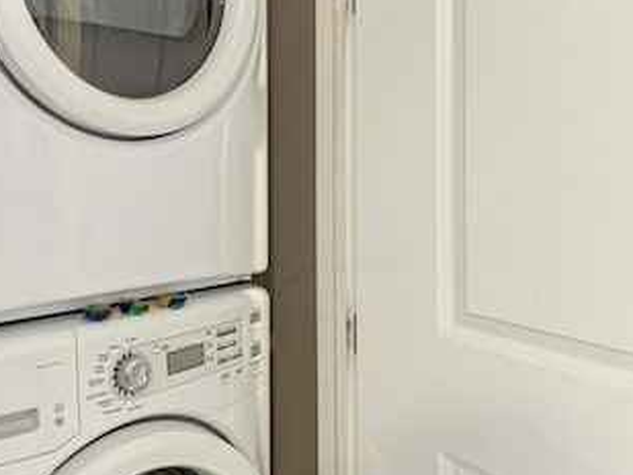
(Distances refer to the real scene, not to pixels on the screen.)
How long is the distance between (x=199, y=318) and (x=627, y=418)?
0.56m

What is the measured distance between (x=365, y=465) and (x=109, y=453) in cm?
45

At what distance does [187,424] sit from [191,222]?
0.99ft

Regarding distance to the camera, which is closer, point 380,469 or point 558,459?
point 558,459

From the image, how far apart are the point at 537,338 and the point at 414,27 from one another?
45cm

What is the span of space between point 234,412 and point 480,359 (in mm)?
390

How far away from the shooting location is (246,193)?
1.07 meters

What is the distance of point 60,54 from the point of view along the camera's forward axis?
0.82m

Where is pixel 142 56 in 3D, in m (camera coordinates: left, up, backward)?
(0.26, 0.27, -0.93)

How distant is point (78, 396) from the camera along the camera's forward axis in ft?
2.81

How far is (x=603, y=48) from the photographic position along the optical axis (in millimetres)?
774

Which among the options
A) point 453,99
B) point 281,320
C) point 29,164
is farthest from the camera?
point 281,320

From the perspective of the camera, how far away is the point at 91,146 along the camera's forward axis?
832mm

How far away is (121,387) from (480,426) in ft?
1.59

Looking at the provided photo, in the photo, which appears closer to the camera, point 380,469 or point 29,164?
point 29,164

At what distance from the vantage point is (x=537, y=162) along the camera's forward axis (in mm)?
849

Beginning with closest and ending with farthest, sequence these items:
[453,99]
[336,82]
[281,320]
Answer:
[453,99], [336,82], [281,320]

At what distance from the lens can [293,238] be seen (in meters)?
1.33

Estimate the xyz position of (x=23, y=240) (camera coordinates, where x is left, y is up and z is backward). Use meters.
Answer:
(0.37, -0.01, -0.78)

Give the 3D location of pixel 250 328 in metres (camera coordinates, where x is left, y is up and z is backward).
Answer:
(0.11, -0.15, -1.11)

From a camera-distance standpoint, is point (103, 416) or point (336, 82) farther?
point (336, 82)

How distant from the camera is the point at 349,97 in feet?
3.55

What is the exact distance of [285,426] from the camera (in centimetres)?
144
